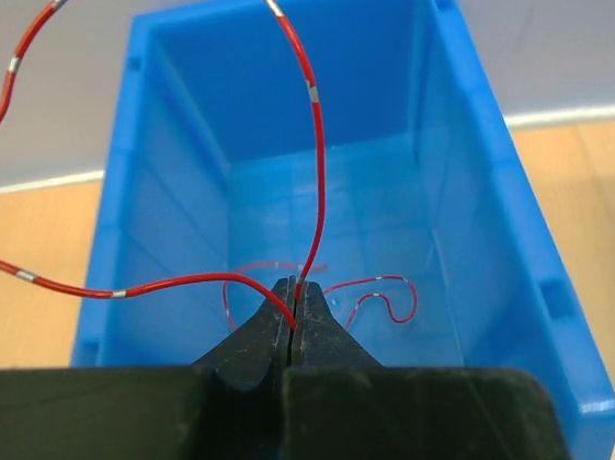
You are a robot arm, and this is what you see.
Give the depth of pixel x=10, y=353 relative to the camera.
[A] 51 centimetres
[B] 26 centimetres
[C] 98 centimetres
B
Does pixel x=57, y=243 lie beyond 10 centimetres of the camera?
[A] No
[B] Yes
B
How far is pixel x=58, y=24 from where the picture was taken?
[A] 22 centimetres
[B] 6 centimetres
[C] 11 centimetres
A
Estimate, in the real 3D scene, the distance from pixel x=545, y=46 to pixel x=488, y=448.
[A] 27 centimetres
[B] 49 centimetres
A
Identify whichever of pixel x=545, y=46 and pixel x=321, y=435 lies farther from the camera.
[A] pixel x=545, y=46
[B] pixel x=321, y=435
A
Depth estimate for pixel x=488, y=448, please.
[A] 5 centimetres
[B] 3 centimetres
B
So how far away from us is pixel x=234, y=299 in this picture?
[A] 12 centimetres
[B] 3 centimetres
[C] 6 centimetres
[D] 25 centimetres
D
